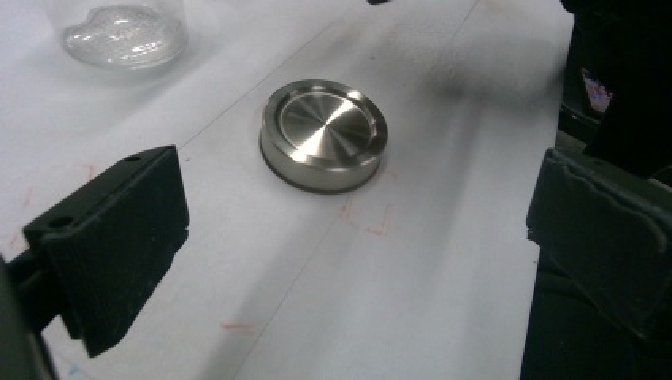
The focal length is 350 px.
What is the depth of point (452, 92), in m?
0.268
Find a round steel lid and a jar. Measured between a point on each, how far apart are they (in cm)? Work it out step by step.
Round steel lid: at (322, 135), depth ≈ 18.8 cm
Jar: at (119, 30), depth ≈ 22.6 cm
Gap across the image ≈ 15.6 cm
Depth gap = 22.6 − 18.8 = 3.8 cm
Straight-line distance = √(gap across the image² + depth gap²) = √(15.6² + 3.8²) = 16.1 cm
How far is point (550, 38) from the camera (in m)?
0.362
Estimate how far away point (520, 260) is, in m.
0.191
